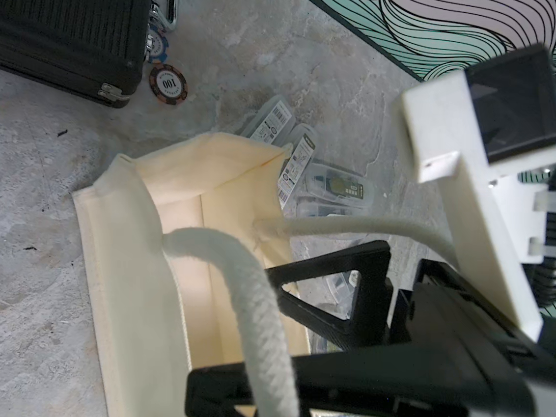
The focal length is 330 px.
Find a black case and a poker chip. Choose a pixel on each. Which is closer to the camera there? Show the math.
Black case: at (31, 0), depth ≈ 23.9 cm
Poker chip: at (166, 80), depth ≈ 35.4 cm
Compare the depths: 23.9 < 35.4
Closer: black case
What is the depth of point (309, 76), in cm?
50.1
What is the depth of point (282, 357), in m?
0.089
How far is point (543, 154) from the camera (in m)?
0.107
